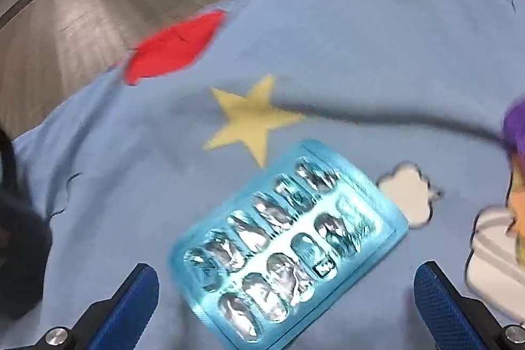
Exceeds 0.041 meters in width: the teal blister pack @ (271, 257)? Reply YES or NO. -> YES
Is it the teal blister pack @ (271, 257) or the blue cartoon cloth @ (401, 51) that's farther from the camera? Answer in a sentence. -> I'd go with the blue cartoon cloth.
How long would a straight line from the teal blister pack @ (271, 257) to the blue cartoon cloth @ (401, 51) be, in m? Tell me briefly. -> roughly 0.144 meters
